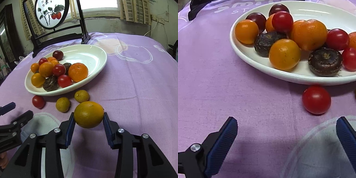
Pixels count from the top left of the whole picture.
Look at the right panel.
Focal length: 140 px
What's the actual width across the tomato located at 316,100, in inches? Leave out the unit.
1.2

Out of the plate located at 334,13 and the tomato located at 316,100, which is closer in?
tomato

